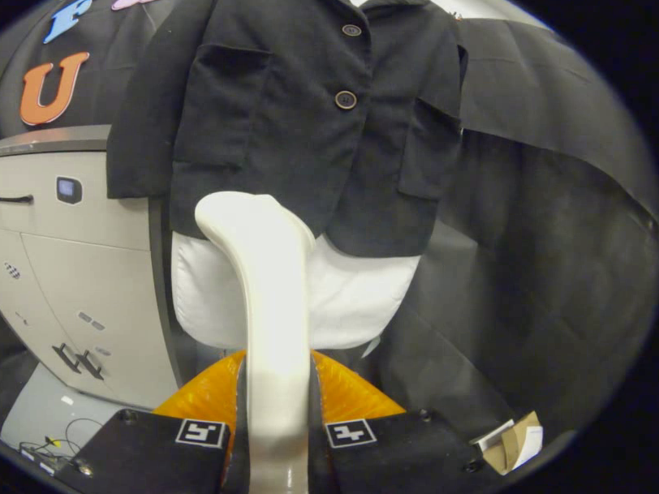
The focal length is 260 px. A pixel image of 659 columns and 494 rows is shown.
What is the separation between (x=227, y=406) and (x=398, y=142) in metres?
0.319

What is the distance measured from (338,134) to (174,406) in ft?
0.942

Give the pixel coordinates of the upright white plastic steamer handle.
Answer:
(275, 335)

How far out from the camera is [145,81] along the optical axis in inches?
6.23

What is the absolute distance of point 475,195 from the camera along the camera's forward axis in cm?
79.9

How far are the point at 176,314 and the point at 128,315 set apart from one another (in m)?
0.154

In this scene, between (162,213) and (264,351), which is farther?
(162,213)

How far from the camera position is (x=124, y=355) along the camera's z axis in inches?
14.40

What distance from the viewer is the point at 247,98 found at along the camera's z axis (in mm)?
207

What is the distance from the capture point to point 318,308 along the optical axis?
0.340 metres

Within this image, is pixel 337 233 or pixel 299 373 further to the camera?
pixel 337 233

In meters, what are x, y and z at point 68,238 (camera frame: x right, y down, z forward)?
(-0.358, -0.014, 0.225)

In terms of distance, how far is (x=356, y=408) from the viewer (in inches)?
3.22

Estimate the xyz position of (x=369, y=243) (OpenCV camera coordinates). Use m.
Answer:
(0.050, -0.005, 0.320)

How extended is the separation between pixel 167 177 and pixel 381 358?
1.210m

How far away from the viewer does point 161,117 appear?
187 millimetres

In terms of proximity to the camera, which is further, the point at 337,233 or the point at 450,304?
the point at 450,304

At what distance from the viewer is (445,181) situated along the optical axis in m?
0.331
